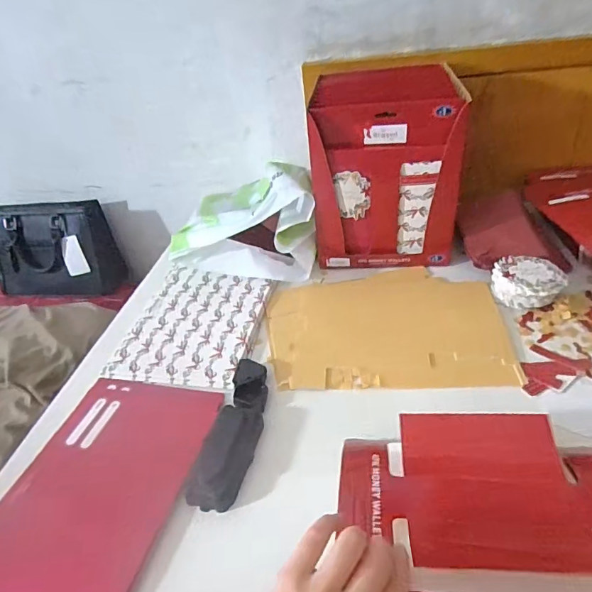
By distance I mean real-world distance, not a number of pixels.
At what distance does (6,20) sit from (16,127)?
20.3 cm

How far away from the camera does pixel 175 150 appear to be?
35.52 inches

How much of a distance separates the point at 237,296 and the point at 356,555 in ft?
1.481

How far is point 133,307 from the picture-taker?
2.259ft

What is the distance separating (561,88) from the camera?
2.560ft

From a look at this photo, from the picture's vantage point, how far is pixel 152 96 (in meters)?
0.850

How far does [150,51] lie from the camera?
0.802m

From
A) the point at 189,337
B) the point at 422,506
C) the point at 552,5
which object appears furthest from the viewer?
the point at 552,5

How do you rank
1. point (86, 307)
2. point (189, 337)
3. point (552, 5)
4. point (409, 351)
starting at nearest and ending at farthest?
point (409, 351)
point (189, 337)
point (552, 5)
point (86, 307)

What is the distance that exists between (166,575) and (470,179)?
0.788 metres

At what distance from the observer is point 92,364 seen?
594 mm

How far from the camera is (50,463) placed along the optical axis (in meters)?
0.473

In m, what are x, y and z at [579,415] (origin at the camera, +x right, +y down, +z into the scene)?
(0.289, 0.122, 0.453)

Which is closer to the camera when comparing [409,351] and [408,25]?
[409,351]

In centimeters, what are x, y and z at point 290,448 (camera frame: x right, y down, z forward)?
(-0.5, 15.7, 45.9)

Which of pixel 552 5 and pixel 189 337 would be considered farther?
pixel 552 5

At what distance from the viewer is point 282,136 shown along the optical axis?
850 mm

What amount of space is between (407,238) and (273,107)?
1.216 ft

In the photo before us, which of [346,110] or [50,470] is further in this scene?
[346,110]

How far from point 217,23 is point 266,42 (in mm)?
88

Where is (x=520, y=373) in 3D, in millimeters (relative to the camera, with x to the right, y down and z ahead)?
(252, 86, 499)

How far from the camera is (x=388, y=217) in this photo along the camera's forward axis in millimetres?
655

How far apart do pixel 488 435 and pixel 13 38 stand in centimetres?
104.2
